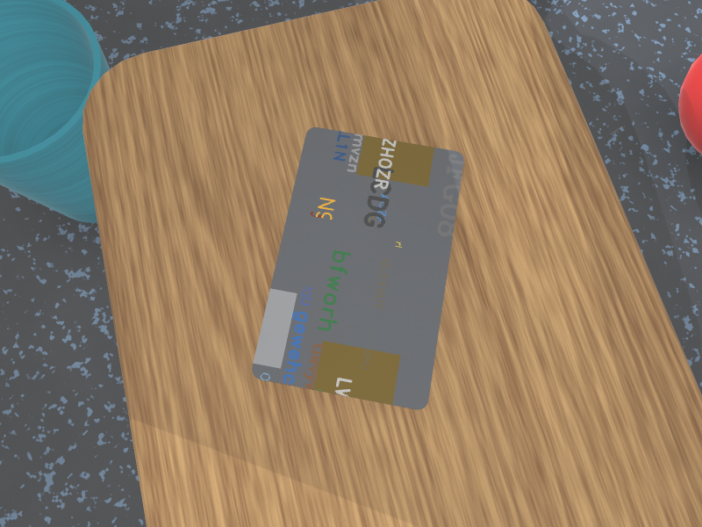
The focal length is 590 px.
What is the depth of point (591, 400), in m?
0.178
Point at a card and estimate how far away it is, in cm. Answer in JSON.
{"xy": [361, 269], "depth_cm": 18.8}
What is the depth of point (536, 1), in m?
0.391
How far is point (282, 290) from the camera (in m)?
0.186
